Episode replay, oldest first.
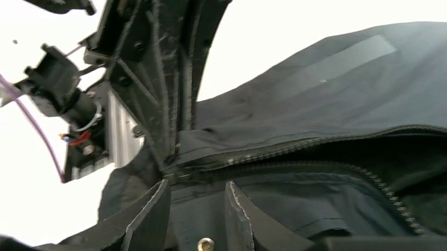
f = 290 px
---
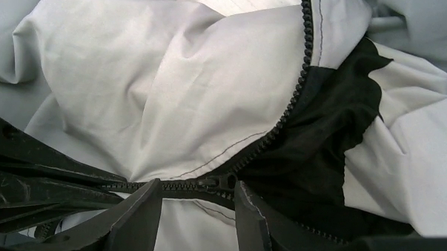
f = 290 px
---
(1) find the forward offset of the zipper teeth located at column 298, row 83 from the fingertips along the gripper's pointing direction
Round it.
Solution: 4 cm
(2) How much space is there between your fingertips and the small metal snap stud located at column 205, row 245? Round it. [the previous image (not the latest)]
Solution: 5 cm
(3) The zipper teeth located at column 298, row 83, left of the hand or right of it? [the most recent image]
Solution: right
